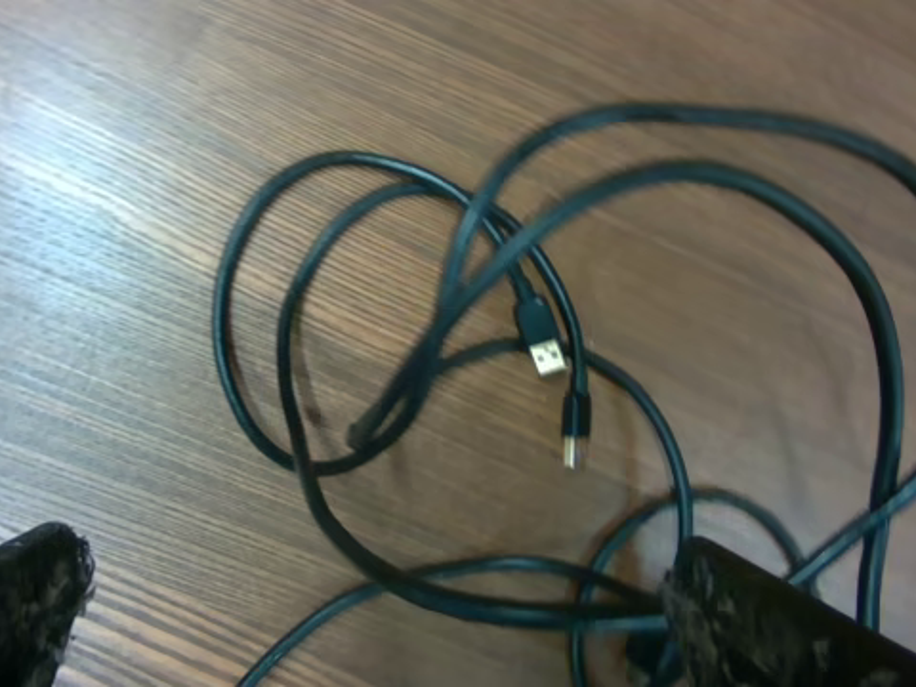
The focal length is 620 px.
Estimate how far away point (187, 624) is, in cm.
24.5
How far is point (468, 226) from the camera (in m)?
0.271
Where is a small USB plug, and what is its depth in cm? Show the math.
Pixel: (531, 313)
Edges: (529, 300), (553, 372)
Size in the image = sqrt((553 - 529)^2 + (372 - 300)^2) = 76 px
Real size: about 3.2 cm
Distance = focal length * real size / size in the image = 620 * 3.2 / 76 = 26.1 cm
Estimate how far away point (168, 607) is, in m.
0.244
